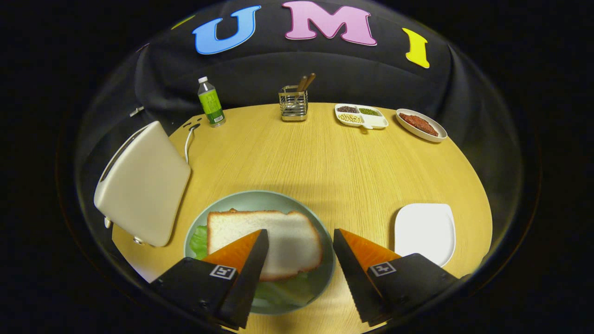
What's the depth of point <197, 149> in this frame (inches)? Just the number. 14.5
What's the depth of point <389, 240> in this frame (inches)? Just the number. 6.8
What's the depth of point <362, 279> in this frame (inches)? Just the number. 2.5
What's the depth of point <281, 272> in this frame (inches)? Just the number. 5.0
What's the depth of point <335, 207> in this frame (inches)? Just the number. 8.8
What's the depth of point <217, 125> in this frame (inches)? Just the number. 18.0
